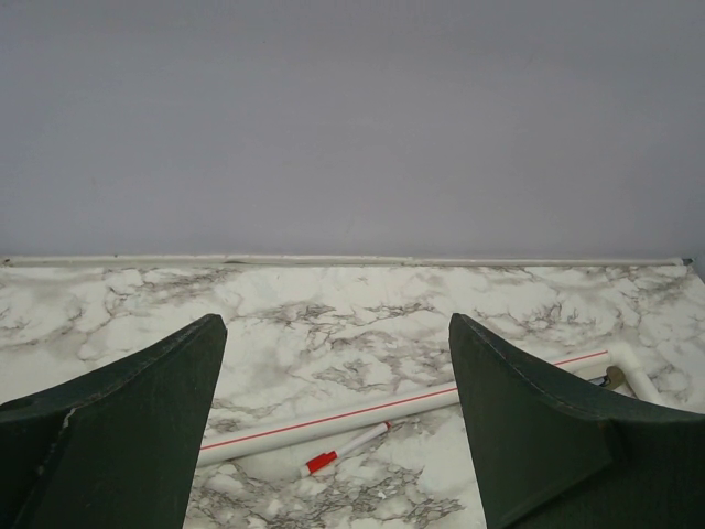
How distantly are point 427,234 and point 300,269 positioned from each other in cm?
19.2

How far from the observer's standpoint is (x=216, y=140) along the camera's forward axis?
0.454m

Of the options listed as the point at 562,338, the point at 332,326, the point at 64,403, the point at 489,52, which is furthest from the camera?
the point at 562,338

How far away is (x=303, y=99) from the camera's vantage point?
42.7 cm

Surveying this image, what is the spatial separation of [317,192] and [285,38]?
0.192 metres

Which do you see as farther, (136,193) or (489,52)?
(136,193)

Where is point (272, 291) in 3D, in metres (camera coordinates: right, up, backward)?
(-0.113, -0.029, -0.583)

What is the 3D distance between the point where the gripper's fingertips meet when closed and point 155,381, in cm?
6.5

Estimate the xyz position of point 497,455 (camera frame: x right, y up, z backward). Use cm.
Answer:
(3.3, -4.4, -10.1)

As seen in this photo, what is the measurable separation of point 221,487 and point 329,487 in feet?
0.360

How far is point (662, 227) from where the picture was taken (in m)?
0.698

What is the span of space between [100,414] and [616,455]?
82mm

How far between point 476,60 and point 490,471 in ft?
1.337

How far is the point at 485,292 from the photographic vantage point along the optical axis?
64.9 cm

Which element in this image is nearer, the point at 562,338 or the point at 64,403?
the point at 64,403

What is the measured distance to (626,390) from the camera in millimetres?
583

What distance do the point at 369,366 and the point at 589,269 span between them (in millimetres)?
434

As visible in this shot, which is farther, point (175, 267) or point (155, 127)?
point (175, 267)

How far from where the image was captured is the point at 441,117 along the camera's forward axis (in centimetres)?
46.6

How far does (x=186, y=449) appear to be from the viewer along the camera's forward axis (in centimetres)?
11.5

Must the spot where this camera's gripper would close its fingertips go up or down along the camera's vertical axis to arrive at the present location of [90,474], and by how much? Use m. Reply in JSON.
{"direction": "down", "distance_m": 0.016}

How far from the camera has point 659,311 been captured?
2.270 ft

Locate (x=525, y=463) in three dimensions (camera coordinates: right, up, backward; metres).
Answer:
(0.033, -0.038, -0.084)

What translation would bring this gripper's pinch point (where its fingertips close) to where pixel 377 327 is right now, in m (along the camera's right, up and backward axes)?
(0.035, -0.059, -0.429)

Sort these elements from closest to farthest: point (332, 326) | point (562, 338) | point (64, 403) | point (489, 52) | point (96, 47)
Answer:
point (64, 403) → point (96, 47) → point (489, 52) → point (332, 326) → point (562, 338)

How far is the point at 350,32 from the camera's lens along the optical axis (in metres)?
0.379

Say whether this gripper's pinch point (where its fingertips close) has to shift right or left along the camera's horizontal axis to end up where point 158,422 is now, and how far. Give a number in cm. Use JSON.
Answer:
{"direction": "left", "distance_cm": 3.9}
